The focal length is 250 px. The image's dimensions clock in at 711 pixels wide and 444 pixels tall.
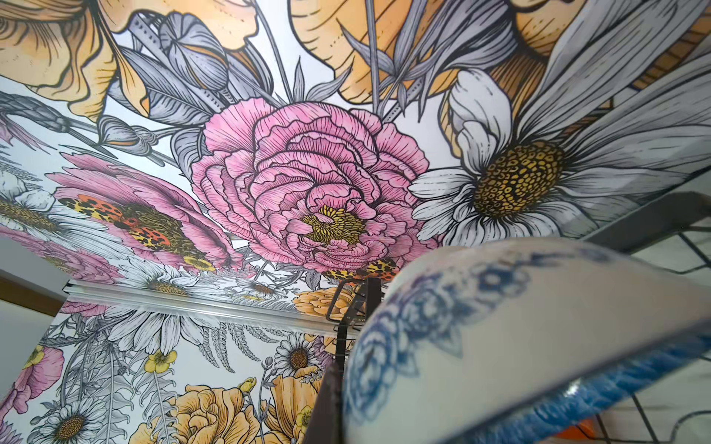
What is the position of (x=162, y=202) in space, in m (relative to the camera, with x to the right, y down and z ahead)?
(-0.272, -0.045, 0.364)

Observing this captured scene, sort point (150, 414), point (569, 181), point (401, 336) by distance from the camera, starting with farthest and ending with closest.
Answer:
point (150, 414), point (569, 181), point (401, 336)

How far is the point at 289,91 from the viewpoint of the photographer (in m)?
0.208

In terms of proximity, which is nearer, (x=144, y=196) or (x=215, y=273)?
(x=144, y=196)

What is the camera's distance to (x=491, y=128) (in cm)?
21.4

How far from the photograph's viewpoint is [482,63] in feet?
0.576

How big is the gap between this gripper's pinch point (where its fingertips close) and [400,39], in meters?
0.195

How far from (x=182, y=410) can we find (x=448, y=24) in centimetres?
84.9

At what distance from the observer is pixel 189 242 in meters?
0.457

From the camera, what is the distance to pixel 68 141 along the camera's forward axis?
284 mm

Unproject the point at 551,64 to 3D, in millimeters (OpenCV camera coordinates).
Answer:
(140, -110, 172)

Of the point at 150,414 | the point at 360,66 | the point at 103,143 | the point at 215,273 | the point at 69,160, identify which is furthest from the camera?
the point at 150,414

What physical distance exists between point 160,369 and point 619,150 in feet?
3.049

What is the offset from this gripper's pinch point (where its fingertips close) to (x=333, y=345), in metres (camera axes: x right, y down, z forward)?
(-0.045, 0.265, 0.670)

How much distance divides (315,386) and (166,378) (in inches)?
15.20

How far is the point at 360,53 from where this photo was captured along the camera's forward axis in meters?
0.180

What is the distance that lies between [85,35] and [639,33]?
38.2cm

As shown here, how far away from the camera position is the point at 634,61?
0.545 feet

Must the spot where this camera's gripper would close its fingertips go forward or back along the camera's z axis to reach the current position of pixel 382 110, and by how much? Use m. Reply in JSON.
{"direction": "forward", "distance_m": 0.118}

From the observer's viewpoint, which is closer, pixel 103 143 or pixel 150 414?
pixel 103 143

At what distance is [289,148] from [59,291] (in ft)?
2.709

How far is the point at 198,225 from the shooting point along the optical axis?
0.405 metres

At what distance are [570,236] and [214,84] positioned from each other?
0.437 m

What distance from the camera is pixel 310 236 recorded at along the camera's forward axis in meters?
0.395

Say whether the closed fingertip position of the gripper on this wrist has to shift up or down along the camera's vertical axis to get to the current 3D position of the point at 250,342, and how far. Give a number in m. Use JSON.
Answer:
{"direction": "down", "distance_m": 0.238}

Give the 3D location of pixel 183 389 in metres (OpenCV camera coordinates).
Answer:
(-0.422, 0.368, 0.638)

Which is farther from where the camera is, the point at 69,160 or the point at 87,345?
the point at 87,345
